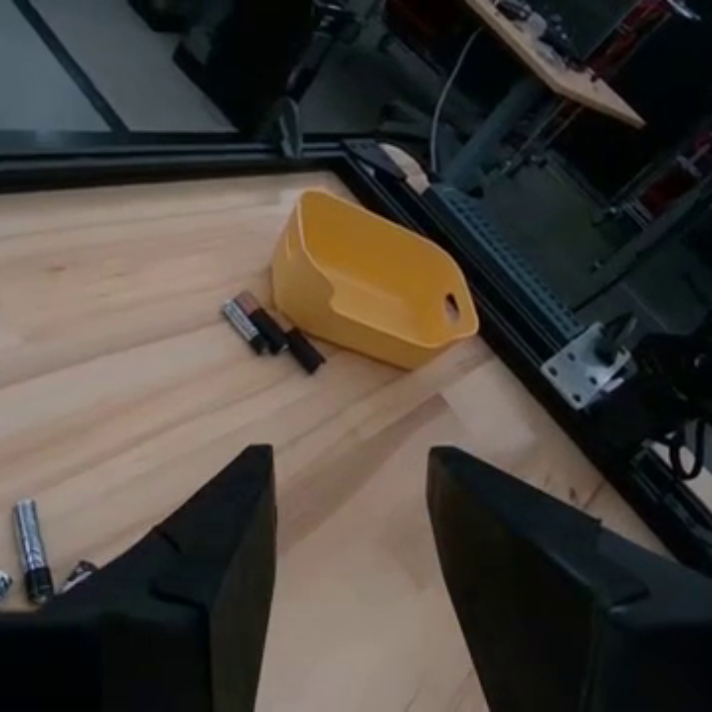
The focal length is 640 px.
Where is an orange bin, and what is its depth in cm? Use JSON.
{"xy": [370, 287], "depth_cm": 53.4}
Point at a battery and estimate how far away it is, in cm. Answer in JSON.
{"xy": [32, 550], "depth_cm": 26.9}
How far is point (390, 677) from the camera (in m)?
0.326
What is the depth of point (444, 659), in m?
0.349
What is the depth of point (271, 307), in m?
0.462
